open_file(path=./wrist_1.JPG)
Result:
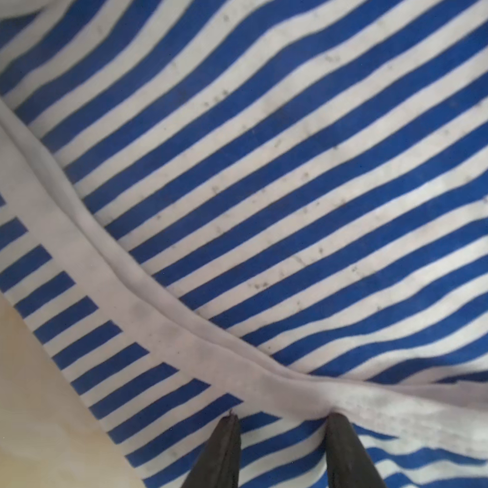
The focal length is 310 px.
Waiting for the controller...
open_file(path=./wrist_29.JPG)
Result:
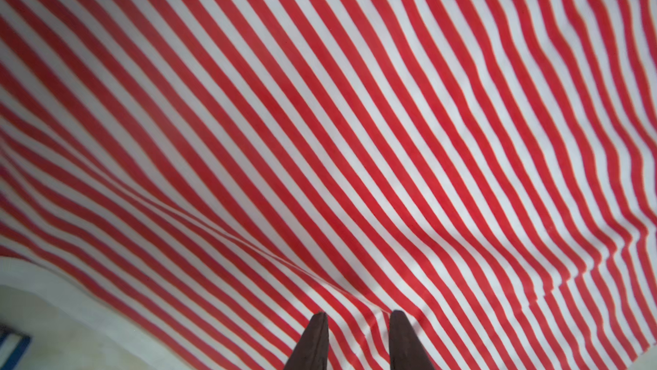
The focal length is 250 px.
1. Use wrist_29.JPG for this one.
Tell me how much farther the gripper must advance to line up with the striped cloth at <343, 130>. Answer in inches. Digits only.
1.8
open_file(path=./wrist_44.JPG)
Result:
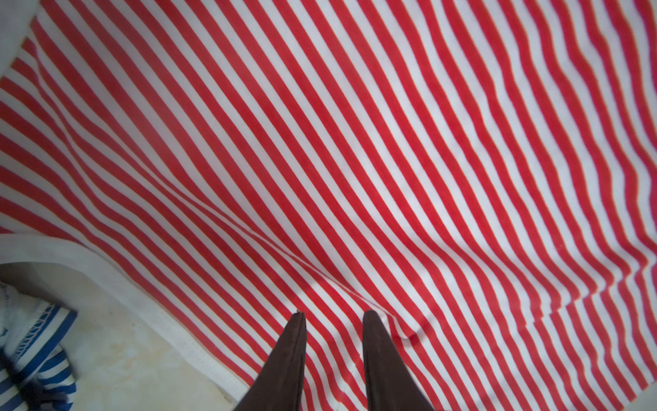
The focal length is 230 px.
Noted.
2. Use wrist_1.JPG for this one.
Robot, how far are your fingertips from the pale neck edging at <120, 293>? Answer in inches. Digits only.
2.5
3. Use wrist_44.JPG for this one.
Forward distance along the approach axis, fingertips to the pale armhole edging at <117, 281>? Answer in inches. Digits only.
1.3
